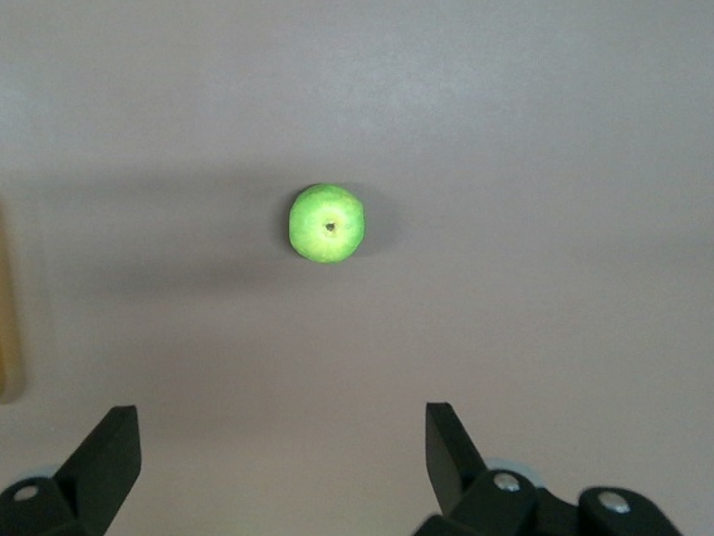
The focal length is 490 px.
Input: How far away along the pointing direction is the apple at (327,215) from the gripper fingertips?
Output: About 30.2 cm.
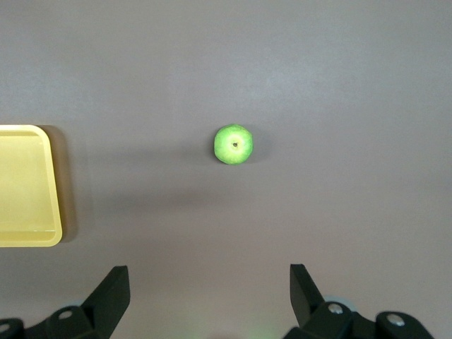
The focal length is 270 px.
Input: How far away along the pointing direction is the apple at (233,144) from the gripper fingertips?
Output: About 35.4 cm.
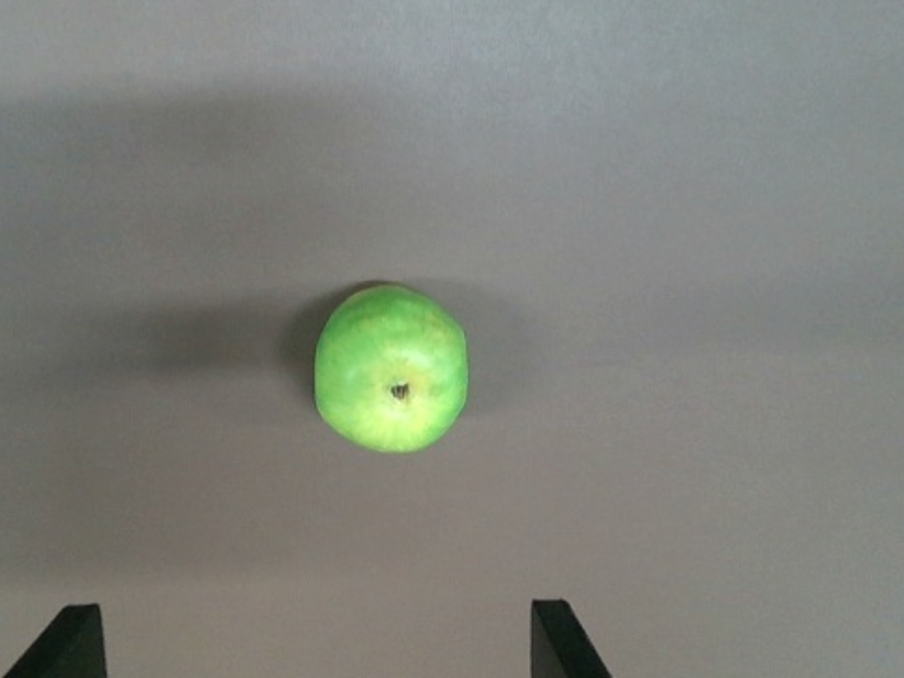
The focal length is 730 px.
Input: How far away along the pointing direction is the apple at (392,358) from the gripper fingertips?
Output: About 16.9 cm.
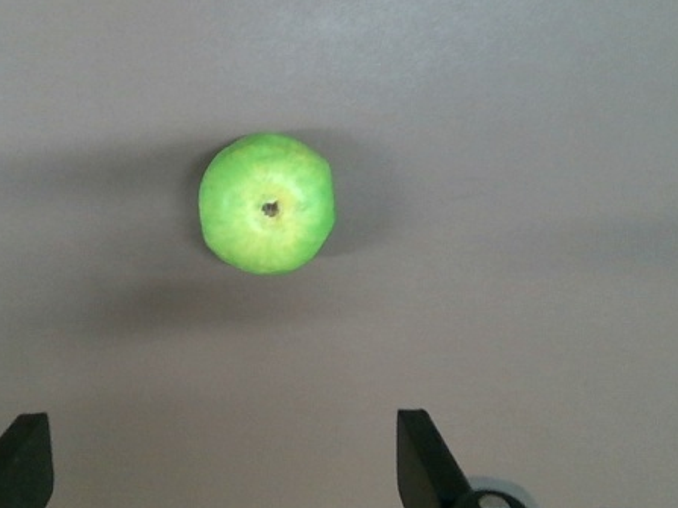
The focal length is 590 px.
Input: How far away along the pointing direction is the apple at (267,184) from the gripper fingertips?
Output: About 14.3 cm.
